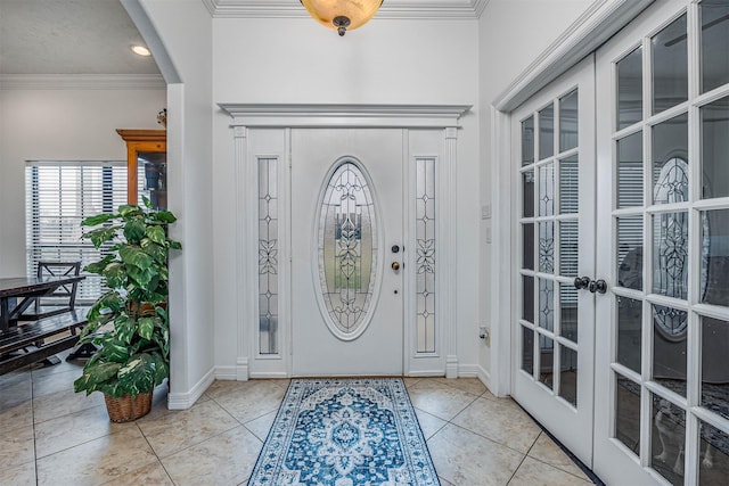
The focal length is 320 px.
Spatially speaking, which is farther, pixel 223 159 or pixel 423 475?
pixel 223 159

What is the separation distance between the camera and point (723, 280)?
103cm

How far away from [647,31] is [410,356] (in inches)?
92.5

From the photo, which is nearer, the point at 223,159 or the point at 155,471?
the point at 155,471

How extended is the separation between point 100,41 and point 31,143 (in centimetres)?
163

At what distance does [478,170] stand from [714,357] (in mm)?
1841

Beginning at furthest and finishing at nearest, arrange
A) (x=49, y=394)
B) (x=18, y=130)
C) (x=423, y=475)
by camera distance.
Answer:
(x=18, y=130)
(x=49, y=394)
(x=423, y=475)

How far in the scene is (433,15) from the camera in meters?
2.56

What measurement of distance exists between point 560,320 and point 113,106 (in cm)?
472

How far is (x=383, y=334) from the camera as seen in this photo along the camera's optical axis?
8.61ft

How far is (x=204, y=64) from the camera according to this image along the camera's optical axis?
242 centimetres

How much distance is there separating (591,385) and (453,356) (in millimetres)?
1144

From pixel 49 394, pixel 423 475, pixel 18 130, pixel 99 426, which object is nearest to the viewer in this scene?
pixel 423 475

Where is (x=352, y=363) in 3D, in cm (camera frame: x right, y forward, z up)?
(-10, 262, -99)

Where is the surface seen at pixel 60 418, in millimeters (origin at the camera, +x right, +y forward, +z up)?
(-1934, 2045, -1117)

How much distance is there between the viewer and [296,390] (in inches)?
94.6

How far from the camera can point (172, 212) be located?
2.12 meters

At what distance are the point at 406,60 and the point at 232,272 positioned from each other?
2.20m

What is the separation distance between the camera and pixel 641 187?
133 centimetres

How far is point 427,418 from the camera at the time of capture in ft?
6.69

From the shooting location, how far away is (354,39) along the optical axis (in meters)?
2.56

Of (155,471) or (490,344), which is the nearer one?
(155,471)

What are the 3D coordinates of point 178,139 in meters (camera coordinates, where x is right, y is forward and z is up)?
(-1.23, 2.12, 0.68)
